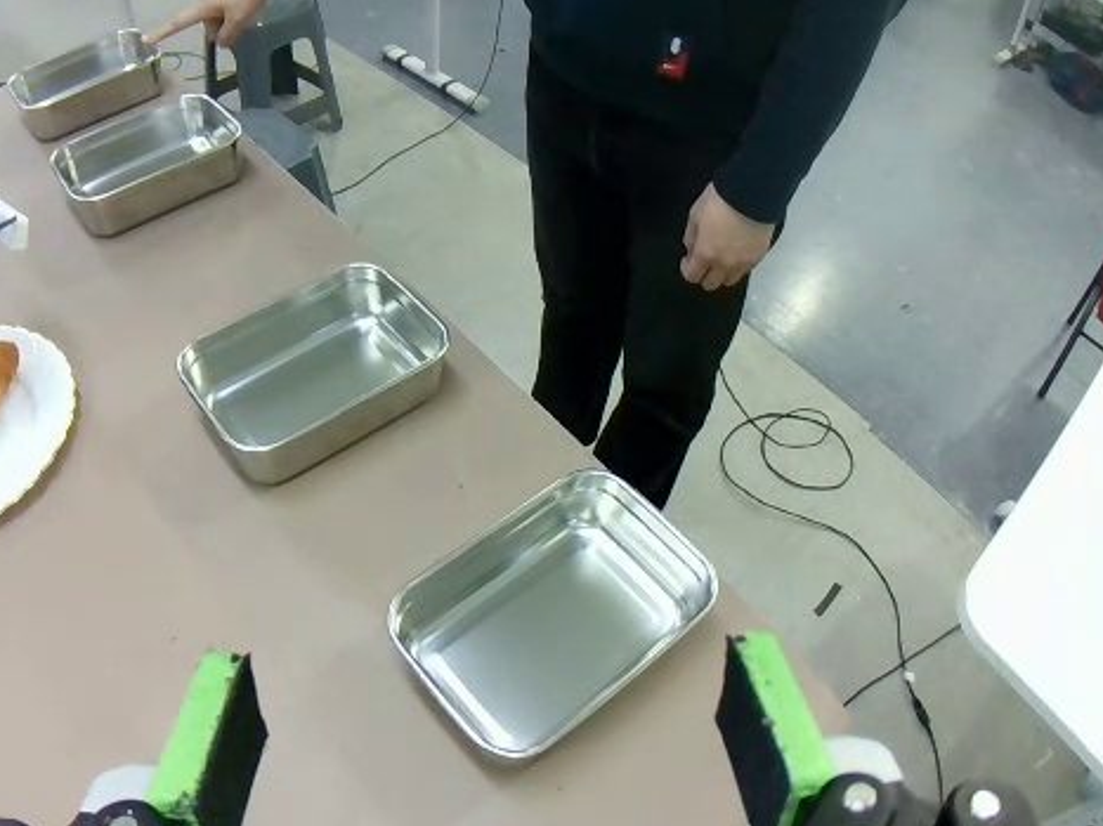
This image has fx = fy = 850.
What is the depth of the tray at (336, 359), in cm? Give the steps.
Actual size ≈ 18.9 cm
Opposite edges: (213, 426), (429, 309)
Size in the image = √((429 - 213)² + (426 - 309)²) = 246 px
Depth = focal length × actual size / size in the image = 850 × 18.9 / 246 = 65.3 cm
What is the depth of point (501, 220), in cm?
222.4
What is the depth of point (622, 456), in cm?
137.8
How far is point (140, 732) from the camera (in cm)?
49.0
